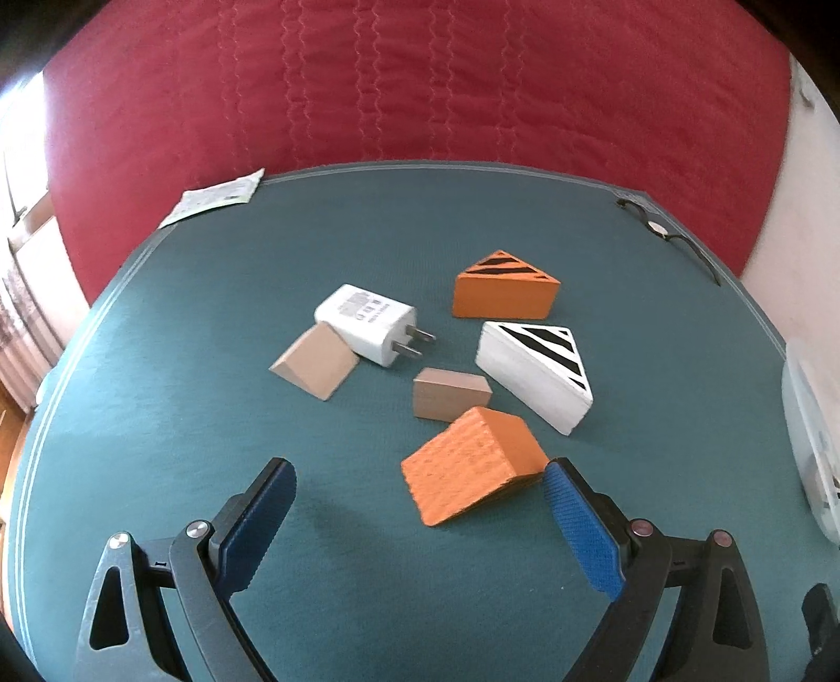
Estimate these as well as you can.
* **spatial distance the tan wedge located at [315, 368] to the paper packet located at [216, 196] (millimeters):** 372
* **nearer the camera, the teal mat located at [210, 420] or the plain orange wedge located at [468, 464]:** plain orange wedge
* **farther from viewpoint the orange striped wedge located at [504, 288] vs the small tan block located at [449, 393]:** orange striped wedge
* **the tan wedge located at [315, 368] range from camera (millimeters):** 148
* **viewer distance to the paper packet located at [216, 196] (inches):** 13
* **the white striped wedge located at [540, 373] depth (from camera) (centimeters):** 13
